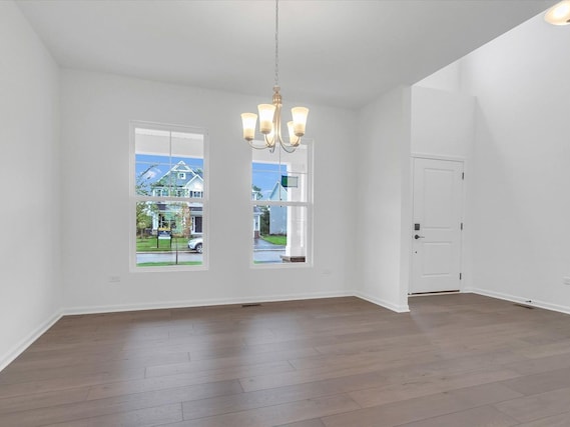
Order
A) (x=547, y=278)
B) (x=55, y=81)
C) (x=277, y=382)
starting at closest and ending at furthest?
(x=277, y=382) → (x=55, y=81) → (x=547, y=278)

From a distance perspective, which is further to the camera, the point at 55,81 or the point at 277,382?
the point at 55,81

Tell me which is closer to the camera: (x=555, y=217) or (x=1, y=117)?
(x=1, y=117)

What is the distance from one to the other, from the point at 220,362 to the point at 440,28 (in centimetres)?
334

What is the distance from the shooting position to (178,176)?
4269 millimetres

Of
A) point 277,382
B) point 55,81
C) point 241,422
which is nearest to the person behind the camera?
point 241,422

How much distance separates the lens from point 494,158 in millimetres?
4997

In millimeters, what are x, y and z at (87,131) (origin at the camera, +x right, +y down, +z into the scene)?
(-2265, -943, 3844)

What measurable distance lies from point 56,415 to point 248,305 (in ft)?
8.42

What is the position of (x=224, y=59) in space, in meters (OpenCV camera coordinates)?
(-0.63, -1.62, 3.49)

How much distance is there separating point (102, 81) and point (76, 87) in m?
0.28

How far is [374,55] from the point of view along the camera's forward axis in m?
3.37

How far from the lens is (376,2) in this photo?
2.55 meters

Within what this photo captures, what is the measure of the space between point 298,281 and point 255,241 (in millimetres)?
837

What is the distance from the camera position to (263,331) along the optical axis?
3.30 m

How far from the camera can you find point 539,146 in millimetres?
4397

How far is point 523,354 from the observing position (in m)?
2.76

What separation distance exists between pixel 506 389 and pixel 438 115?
413cm

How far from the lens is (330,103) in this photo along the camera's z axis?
4736 mm

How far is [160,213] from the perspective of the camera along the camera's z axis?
4228mm

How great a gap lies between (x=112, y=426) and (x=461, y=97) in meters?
5.92

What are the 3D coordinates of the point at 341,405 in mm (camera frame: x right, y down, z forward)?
(335, 1145, 1974)

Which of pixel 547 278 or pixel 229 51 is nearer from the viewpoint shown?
pixel 229 51
